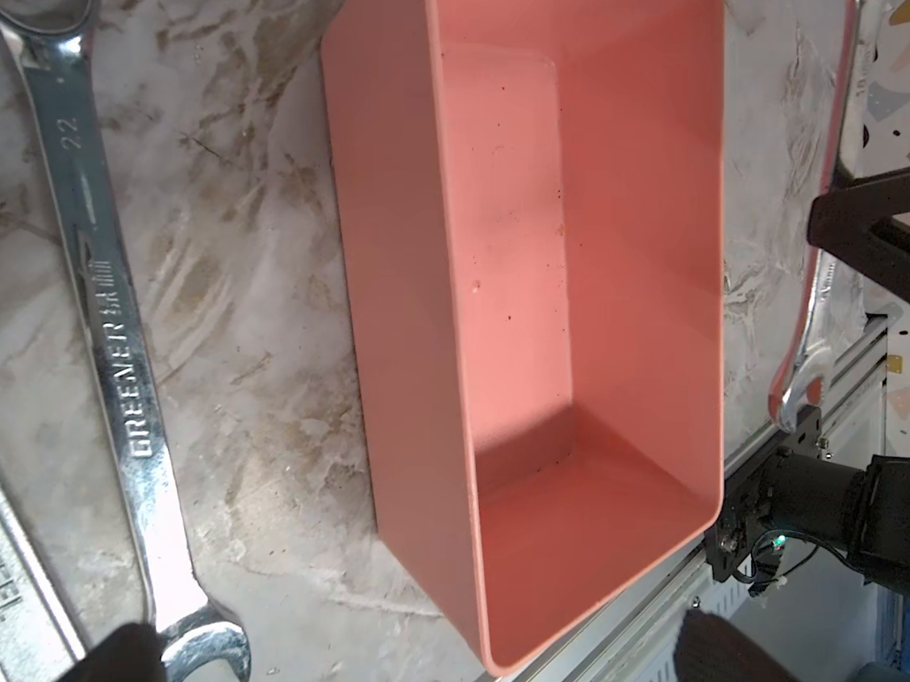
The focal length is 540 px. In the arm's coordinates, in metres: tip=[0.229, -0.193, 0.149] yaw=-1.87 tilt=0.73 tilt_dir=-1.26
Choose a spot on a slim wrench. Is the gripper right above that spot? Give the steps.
Slim wrench: pixel (201, 633)
Going straight down, the gripper lands at: (206, 454)
Gap right in the picture ≈ -0.005 m
Gap up in the picture ≈ -0.063 m
Picture right, in the arm's axes = (cos(yaw), sin(yaw)) = (cos(-1.87), sin(-1.87)) = (-0.295, -0.956)
Picture up, in the arm's axes = (-sin(yaw), cos(yaw)) = (0.956, -0.295)
Move = gap right × picture right + gap up × picture up = -0.005 × (-0.295, -0.956) + (-0.063) × (0.956, -0.295) = (-0.059, 0.023) m
Target = tip + move = (0.229, -0.193) + (-0.059, 0.023) = (0.170, -0.170) m
Distance to move = √((-0.059)² + 0.023²) = 0.063 m
Lined up (within 0.02 m)? 0.063 ≥ 0.02, so no
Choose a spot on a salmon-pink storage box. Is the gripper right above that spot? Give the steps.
Salmon-pink storage box: pixel (523, 39)
Going straight down, the gripper lands at: (206, 454)
Gap right in the picture ≈ 0.137 m
Gap up in the picture ≈ 0.166 m
Picture right, in the arm's axes = (cos(yaw), sin(yaw)) = (cos(-1.87), sin(-1.87)) = (-0.295, -0.956)
Picture up, in the arm's axes = (-sin(yaw), cos(yaw)) = (0.956, -0.295)
Move = gap right × picture right + gap up × picture up = 0.137 × (-0.295, -0.956) + 0.166 × (0.956, -0.295) = (0.118, -0.180) m
Target = tip + move = (0.229, -0.193) + (0.118, -0.180) = (0.347, -0.373) m
Distance to move = √(0.118² + (-0.180)²) = 0.215 m
Lined up (within 0.02 m)? 0.215 ≥ 0.02, so no
